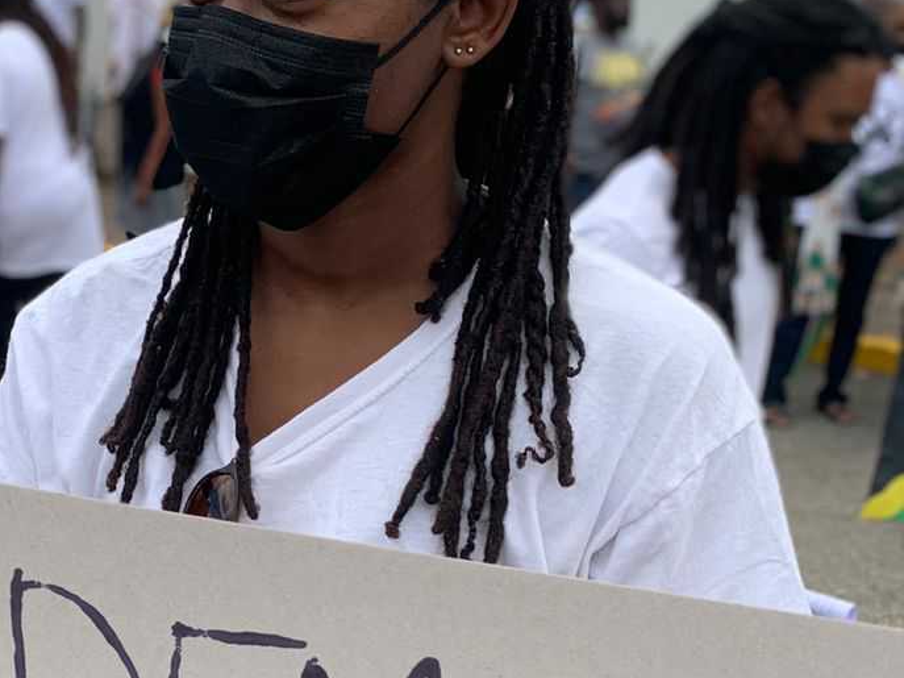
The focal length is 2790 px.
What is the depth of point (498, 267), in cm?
130.1
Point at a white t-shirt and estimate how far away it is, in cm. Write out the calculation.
Pixel: (380, 423)
Endpoints: (8, 379), (773, 479)
Apparent size = √((773 − 8)² + (479 − 379)²) = 772 px
Physical size ≈ 35.3 cm
Depth = focal length × physical size ÷ apparent size = 2790 × 35.3 ÷ 772 = 127.6 cm
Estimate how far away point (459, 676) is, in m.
1.196
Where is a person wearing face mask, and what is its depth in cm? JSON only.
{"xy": [395, 195], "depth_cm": 131.6}
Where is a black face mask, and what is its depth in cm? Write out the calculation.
Pixel: (278, 111)
Endpoints: (163, 78), (398, 145)
Apparent size = √((398 − 163)² + (145 − 78)²) = 244 px
Physical size ≈ 11.2 cm
Depth = focal length × physical size ÷ apparent size = 2790 × 11.2 ÷ 244 = 128.1 cm
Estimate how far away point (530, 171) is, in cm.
132.8
